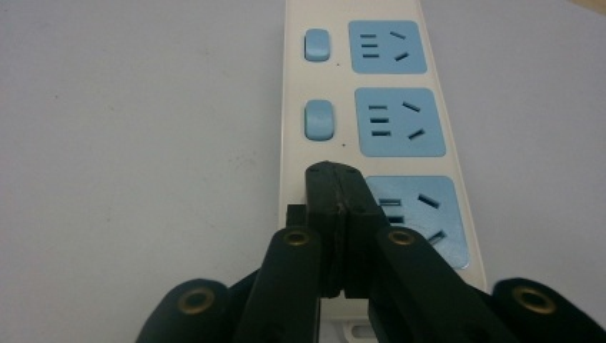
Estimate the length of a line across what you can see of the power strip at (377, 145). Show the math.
Physical size ≈ 6.8 cm
Edge pixels: (282, 145), (453, 145)
Size in pixels = 453 - 282 = 171 px
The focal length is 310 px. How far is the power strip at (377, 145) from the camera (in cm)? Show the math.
Distance = focal length × physical size / size in pixels = 310 × 6.8 / 171 = 12.3 cm
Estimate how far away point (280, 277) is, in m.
0.060
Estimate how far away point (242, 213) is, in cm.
14.1
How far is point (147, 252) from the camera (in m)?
0.134
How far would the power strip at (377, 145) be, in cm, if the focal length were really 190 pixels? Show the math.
Distance = focal length × physical size / size in pixels = 190 × 6.8 / 171 = 7.6 cm
